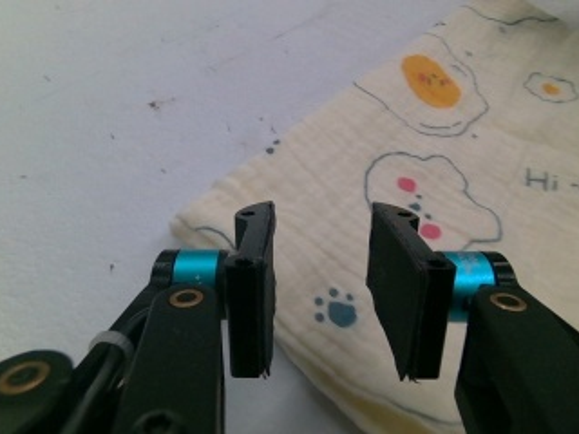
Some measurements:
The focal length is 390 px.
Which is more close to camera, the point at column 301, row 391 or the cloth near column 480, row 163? The point at column 301, row 391.
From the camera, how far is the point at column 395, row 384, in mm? 97 millimeters.
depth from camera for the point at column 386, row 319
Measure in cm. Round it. 9 centimeters.
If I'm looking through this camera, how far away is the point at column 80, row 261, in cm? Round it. 14 centimeters.
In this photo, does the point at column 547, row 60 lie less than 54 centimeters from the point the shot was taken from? Yes.
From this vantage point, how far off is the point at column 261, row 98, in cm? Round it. 20 centimeters.
